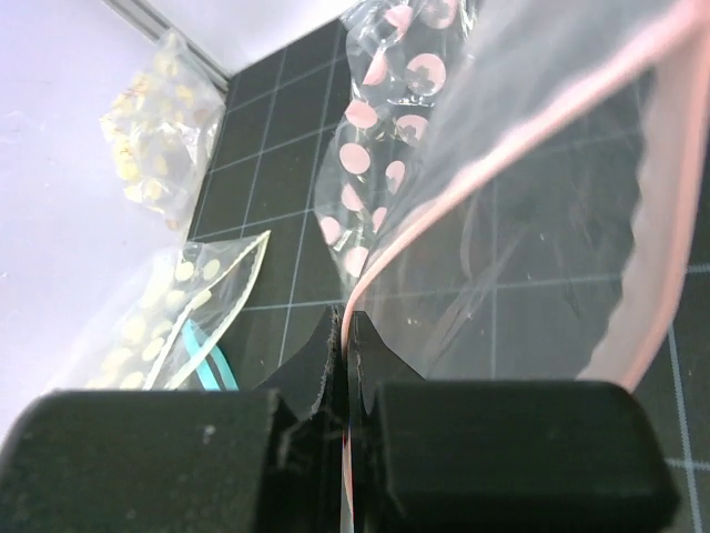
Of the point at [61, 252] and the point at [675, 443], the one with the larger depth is the point at [61, 252].
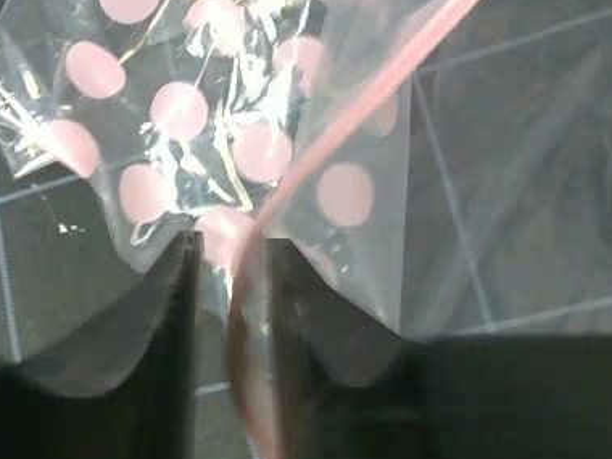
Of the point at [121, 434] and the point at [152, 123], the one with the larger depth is the point at [152, 123].
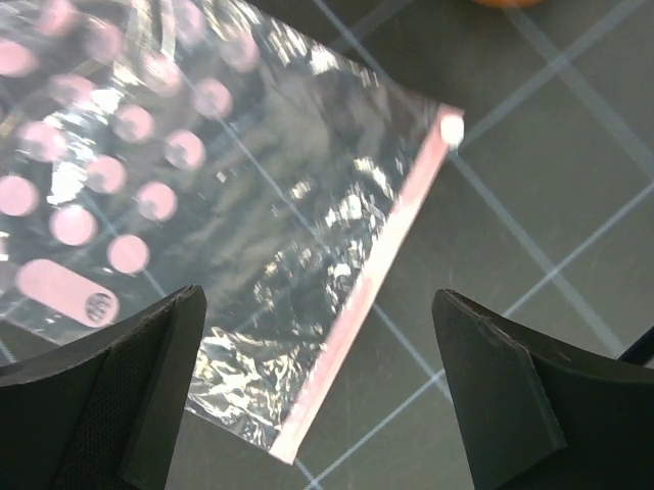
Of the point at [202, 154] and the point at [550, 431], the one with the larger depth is the point at [202, 154].
